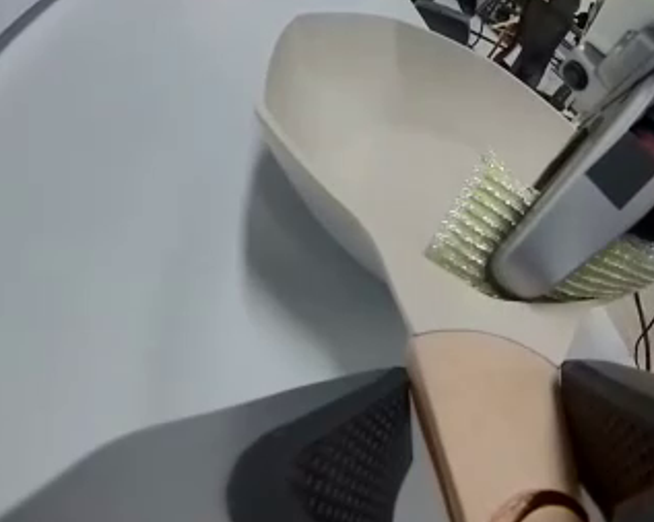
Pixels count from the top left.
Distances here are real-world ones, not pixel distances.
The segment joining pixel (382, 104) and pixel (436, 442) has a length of 0.24 metres.
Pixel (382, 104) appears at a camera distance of 0.24 metres.
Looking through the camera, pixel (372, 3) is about 0.53 metres away.
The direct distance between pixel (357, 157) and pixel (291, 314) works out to 0.12 metres.
